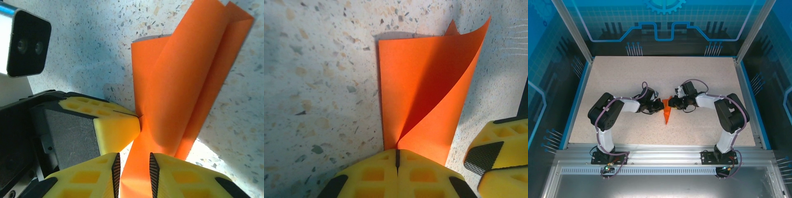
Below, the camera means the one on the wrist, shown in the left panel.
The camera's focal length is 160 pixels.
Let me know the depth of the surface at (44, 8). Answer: The range from the camera to the surface at (44, 8) is 24.5 cm.
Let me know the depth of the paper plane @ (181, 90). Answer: The range from the camera to the paper plane @ (181, 90) is 9.5 cm.
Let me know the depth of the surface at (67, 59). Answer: The range from the camera to the surface at (67, 59) is 21.8 cm.
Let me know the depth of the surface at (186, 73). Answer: The range from the camera to the surface at (186, 73) is 9.1 cm.
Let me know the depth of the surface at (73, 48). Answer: The range from the camera to the surface at (73, 48) is 20.0 cm.
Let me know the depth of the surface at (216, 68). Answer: The range from the camera to the surface at (216, 68) is 8.5 cm.
